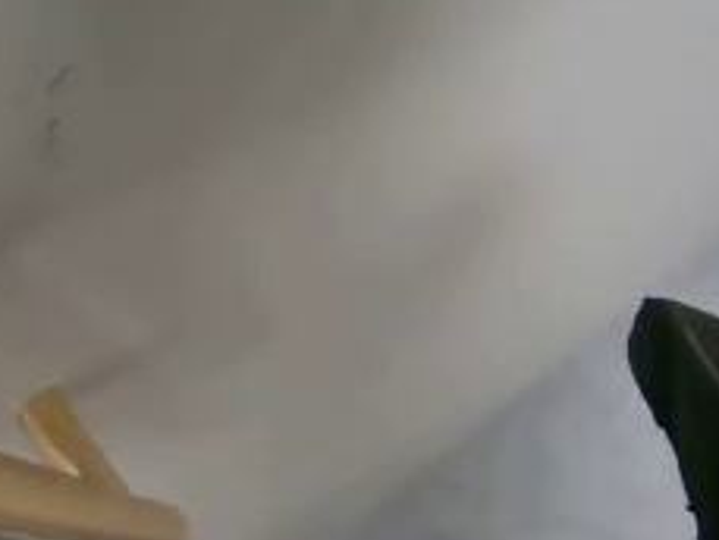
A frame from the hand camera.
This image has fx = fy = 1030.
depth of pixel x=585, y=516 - 75.5 centimeters
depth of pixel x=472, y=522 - 75.8 centimeters
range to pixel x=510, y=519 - 75.8 centimeters
